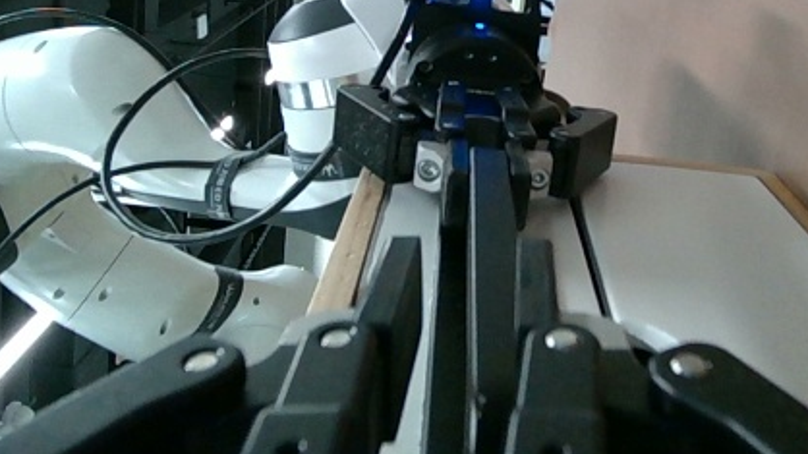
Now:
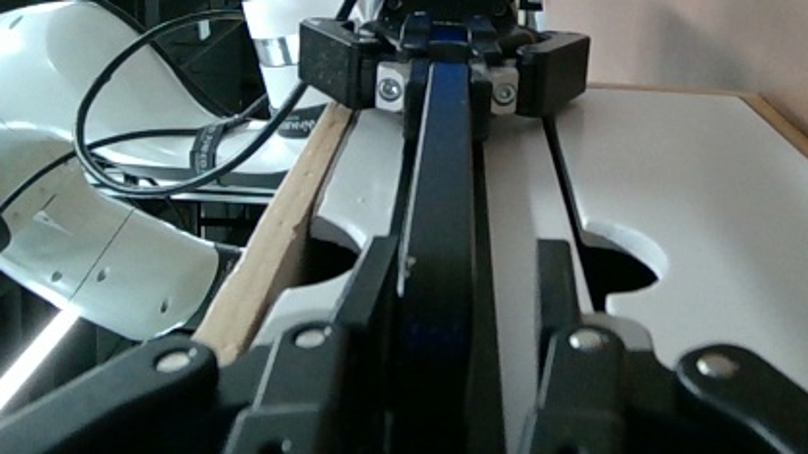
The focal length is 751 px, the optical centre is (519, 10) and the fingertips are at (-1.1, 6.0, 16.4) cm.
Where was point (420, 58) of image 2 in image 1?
[458, 139]
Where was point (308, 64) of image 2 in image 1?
[344, 131]
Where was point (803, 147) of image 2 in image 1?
out of view
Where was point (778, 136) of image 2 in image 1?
[795, 224]
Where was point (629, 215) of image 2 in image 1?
[656, 310]
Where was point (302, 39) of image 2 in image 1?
[338, 103]
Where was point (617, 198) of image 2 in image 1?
[645, 289]
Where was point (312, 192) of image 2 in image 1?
[355, 277]
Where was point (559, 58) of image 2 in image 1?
[589, 141]
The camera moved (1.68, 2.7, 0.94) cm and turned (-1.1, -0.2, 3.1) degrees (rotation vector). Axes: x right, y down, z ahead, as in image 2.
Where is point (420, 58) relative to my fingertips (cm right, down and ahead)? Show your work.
Match in image 1: (458, 139)
Lens distortion: small
Corrected for the turn = (458, 139) rotated by (1.1, 0.2, -3.1) degrees = (467, 127)
Disparity in y = 127 - 58 = 69 px
Pixels from centre = 127 - 10 = 117 px
Depth = (focal length * move down - pixels from centre * move ahead) / disparity = (751 * 2.7 - 117 * 0.94) / 69 = (2027.7 - 109.98) / 69 = 1917.72 / 69 = 27.8 cm
Right of the camera = (x - centre x) * depth / focal length = (420 - 519) * 27.8 / 751 = -3.7 cm
Down from the camera = (y - centre y) * depth / focal length = (58 - 10) * 27.8 / 751 = 1.8 cm
From the fingertips = (right, down, depth) - fingertips = (-3.7, 1.8, 27.8) - (-1.1, 6.0, 16.4) = (-2.6, -4.2, 11.4) cm
Is that point where the fingertips would close? no
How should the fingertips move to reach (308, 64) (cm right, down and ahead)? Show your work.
Match in image 1: (344, 131)
Lens distortion: small
Corrected for the turn = (344, 131) rotated by (1.1, 0.2, -3.1) degrees = (354, 125)
Disparity in y = 125 - 64 = 61 px
Pixels from centre = 125 - 10 = 115 px
Depth = (focal length * move down - pixels from centre * move ahead) / disparity = (751 * 2.7 - 115 * 0.94) / 61 = (2027.7 - 108.1) / 61 = 1919.6 / 61 = 31.5 cm
Right of the camera = (x - centre x) * depth / focal length = (308 - 519) * 31.5 / 751 = -8.9 cm
Down from the camera = (y - centre y) * depth / focal length = (64 - 10) * 31.5 / 751 = 2.3 cm
From the fingertips = (right, down, depth) - fingertips = (-8.9, 2.3, 31.5) - (-1.1, 6.0, 16.4) = (-7.8, -3.7, 15.1) cm
Is that point where the fingertips would close? no
